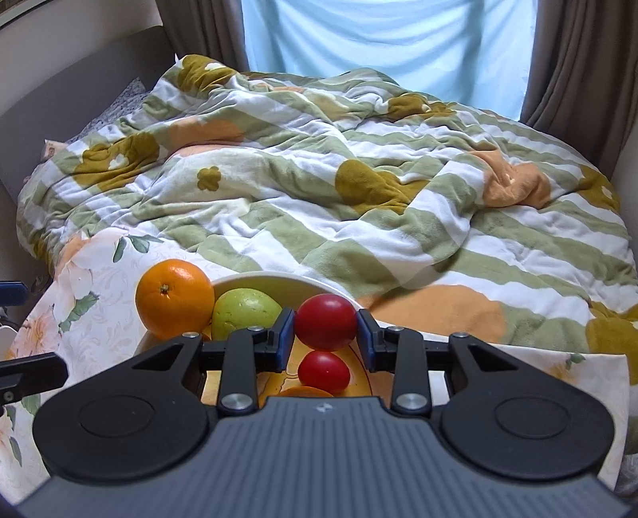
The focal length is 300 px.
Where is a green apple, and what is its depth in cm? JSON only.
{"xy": [243, 310], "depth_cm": 18.6}
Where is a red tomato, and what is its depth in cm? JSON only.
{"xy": [323, 370], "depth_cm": 18.0}
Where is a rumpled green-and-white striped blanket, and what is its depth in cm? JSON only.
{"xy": [359, 200], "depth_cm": 56.7}
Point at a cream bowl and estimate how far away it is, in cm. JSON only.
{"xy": [259, 279], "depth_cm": 22.4}
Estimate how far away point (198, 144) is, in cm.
75.4
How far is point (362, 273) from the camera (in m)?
0.420
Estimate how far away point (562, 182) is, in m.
0.570
